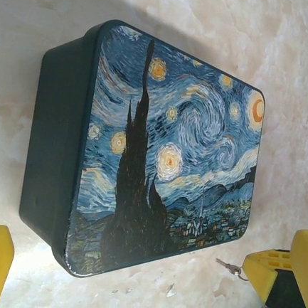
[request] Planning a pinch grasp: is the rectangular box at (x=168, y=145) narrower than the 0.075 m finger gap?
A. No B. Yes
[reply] A. No
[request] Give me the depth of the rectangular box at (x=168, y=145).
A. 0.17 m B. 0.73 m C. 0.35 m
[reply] A. 0.17 m
